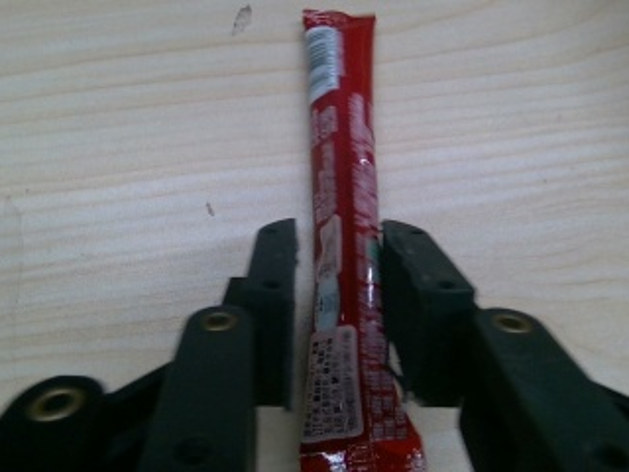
sensor-to-red stick packet seen at (343, 197) distance: 11 cm
depth at the spot at pixel (323, 219): 11 cm
foreground pick, the spot at pixel (354, 272) vs the spot at pixel (580, 331): The spot at pixel (354, 272)
the red stick packet seen at (343, 197) distance from the spot at pixel (354, 272): 2 cm
